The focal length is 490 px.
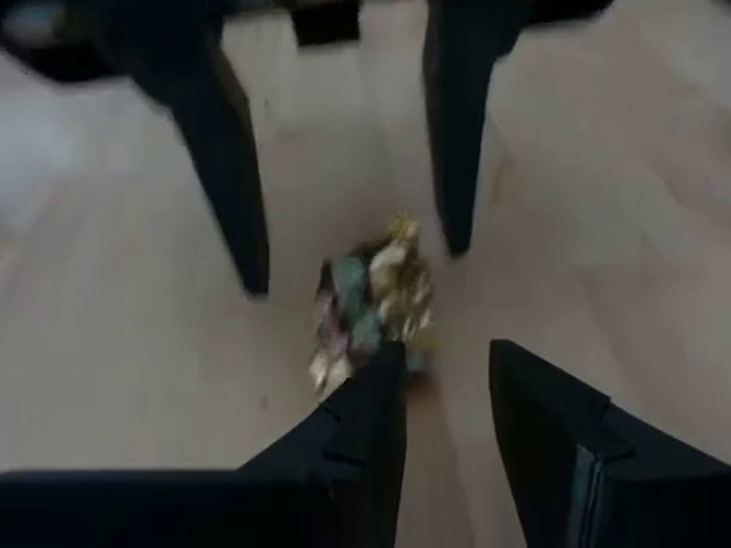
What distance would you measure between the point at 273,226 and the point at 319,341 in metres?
0.06

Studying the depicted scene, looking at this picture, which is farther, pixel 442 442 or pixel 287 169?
pixel 287 169

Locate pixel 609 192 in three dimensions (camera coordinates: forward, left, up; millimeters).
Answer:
(168, -86, 29)

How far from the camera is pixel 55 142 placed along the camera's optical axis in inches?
9.46

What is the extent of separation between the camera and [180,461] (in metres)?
0.12

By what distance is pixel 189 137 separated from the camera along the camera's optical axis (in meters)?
0.12

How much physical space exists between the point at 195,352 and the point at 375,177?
0.09 metres

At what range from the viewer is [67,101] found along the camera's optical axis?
26.9 centimetres

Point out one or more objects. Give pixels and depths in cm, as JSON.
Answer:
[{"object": "candy", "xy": [370, 312], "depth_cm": 12.1}]

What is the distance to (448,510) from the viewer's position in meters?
0.11

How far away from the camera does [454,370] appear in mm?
130

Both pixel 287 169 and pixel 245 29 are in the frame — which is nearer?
pixel 287 169

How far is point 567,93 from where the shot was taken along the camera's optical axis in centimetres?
21.4

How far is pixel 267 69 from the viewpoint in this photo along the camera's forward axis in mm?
265

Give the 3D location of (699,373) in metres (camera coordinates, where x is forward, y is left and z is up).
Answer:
(0.119, -0.085, -0.025)

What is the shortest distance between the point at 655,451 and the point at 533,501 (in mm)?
26

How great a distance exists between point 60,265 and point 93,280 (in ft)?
0.06

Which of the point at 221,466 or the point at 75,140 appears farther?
the point at 75,140
